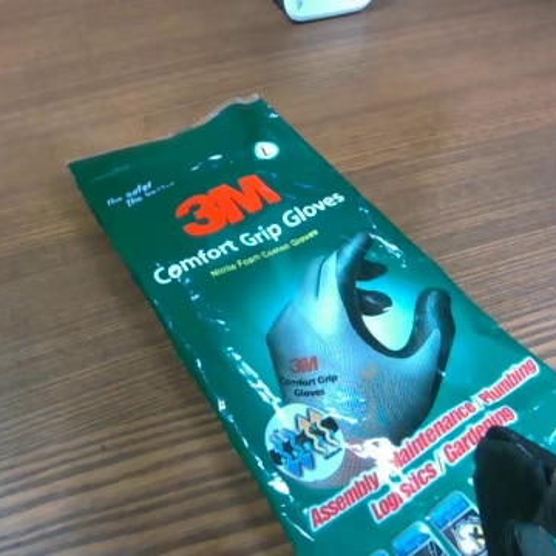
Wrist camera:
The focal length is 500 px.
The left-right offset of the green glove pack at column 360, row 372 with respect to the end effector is 6.1 cm right.
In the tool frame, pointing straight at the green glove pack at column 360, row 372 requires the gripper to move down.
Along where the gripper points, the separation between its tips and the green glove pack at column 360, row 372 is 10.5 cm.
